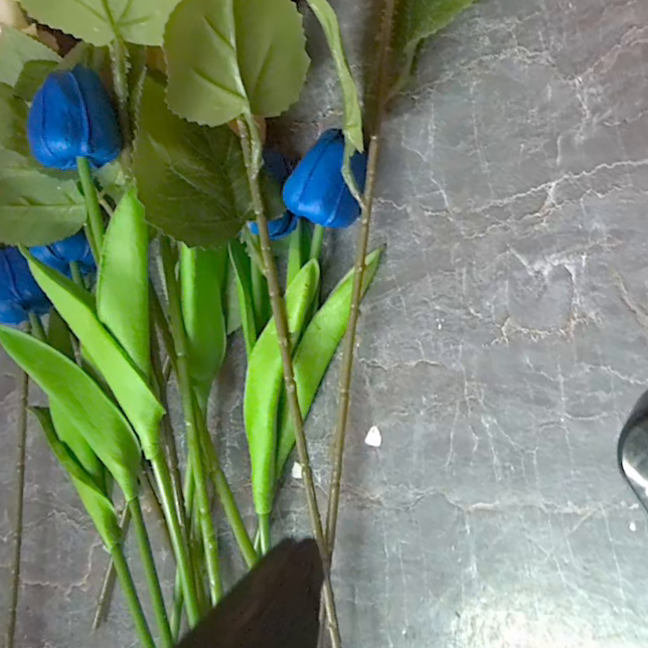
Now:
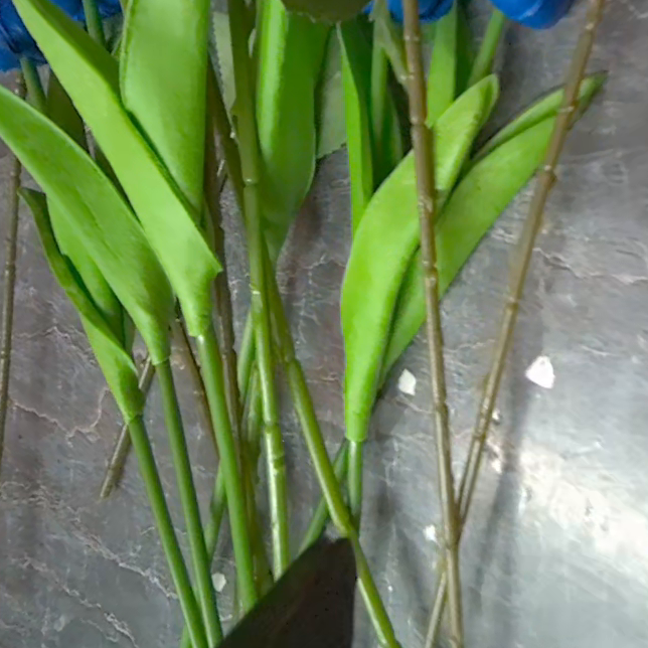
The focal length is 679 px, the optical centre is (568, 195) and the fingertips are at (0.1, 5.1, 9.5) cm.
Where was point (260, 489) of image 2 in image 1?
[204, 578]
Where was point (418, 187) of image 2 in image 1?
[278, 333]
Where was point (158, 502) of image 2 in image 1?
[137, 615]
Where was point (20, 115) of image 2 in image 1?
[31, 347]
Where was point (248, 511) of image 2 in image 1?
[197, 597]
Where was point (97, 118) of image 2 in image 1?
[84, 332]
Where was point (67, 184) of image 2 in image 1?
[64, 387]
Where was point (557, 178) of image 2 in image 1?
[363, 312]
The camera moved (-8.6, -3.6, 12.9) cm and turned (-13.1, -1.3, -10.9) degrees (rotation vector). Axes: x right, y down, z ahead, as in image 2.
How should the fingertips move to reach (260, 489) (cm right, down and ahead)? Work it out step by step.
In image 1: (204, 578)
Lens distortion: small, but non-square pixels can throw off triangulation
Depth ~ 23.8 cm
Right of the camera ~ -10.8 cm
Down from the camera ~ 9.6 cm
Offset = (right, down, depth) - fingertips = (-10.8, 9.6, 23.8) - (0.1, 5.1, 9.5) = (-10.9, 4.5, 14.3) cm
Would the fingertips close on that exact spot? no
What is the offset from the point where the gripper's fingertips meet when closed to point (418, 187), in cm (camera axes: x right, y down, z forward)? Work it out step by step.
In image 1: (278, 333)
Lens distortion: small
Corrected for the turn = (278, 333) rotated by (13.1, 1.3, 10.9) degrees = (293, 122)
Disparity in x = 293 - 418 = -125 px
Pixels from centre = 293 - 568 = -275 px
Depth = (focal length * move right - pixels from centre * move ahead) / disparity = (679 * (-8.6) - (-275) * 12.9) / (-125) = (-5839.4 - (-3547.5)) / (-125) = -2291.9 / (-125) = 18.3 cm
Right of the camera = (x - centre x) * depth / focal length = (418 - 568) * 18.3 / 679 = -4.0 cm
Down from the camera = (y - centre y) * depth / focal length = (187 - 195) * 18.3 / 679 = -0.2 cm
Offset = (right, down, depth) - fingertips = (-4.0, -0.2, 18.3) - (0.1, 5.1, 9.5) = (-4.1, -5.3, 8.8) cm
Would the fingertips close on that exact spot? no
